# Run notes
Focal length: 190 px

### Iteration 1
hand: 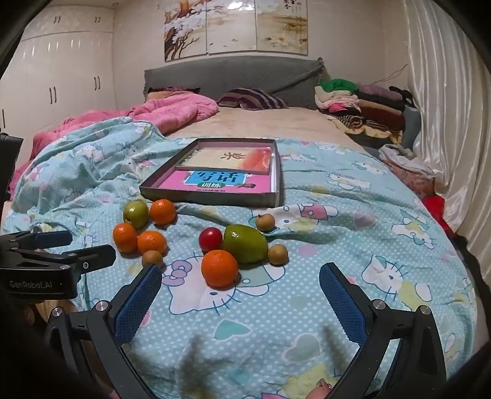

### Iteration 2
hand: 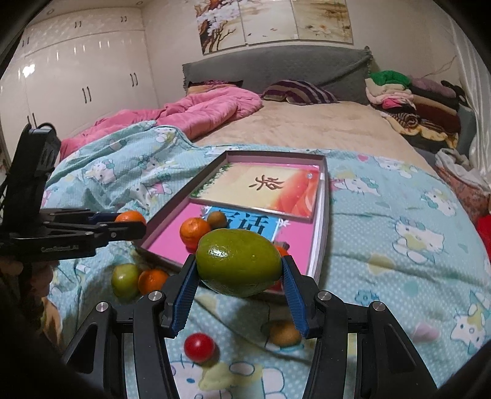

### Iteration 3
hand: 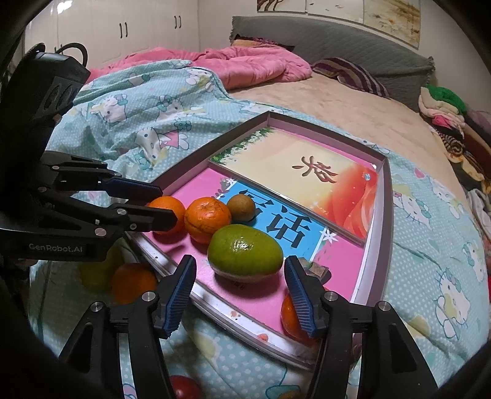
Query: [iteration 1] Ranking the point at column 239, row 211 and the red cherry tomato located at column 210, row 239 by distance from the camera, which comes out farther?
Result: Farther: the point at column 239, row 211

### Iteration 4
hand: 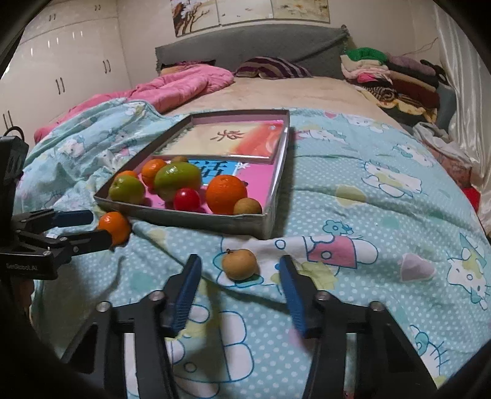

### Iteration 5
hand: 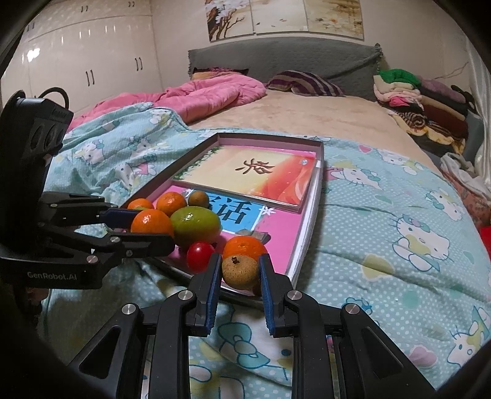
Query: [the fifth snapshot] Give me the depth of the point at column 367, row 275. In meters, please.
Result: I'd say 0.140m.
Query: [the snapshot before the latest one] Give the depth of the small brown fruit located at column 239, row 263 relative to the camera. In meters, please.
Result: Its depth is about 0.122m.
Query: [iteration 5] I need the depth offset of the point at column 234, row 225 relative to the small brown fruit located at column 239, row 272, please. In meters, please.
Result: About 0.096m.
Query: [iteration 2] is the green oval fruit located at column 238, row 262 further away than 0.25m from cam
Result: Nope
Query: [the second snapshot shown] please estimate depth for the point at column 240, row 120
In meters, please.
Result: 0.898m or so.
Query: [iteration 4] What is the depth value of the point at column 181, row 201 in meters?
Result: The camera is 0.171m from the point at column 181, row 201.
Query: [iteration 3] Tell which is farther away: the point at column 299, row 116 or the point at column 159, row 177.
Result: It's the point at column 299, row 116.
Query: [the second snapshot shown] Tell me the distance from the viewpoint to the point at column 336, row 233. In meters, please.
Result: About 0.223m.
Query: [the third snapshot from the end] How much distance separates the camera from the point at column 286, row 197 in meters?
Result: I'd estimate 0.193m.
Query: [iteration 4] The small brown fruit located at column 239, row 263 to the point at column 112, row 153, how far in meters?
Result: I'd say 0.359m.
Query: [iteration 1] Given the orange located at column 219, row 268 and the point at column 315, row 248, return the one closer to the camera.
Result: I'd say the orange located at column 219, row 268.
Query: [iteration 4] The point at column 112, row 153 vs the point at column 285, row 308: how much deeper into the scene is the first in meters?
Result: by 0.197m
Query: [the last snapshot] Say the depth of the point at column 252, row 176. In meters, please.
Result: Estimated at 0.271m.
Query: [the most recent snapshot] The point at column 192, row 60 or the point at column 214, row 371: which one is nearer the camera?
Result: Looks like the point at column 214, row 371.
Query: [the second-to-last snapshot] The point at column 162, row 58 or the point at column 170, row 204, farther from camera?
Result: The point at column 162, row 58 sits farther back.
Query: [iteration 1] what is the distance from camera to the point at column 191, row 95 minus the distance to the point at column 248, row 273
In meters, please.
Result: 1.174m more distance.
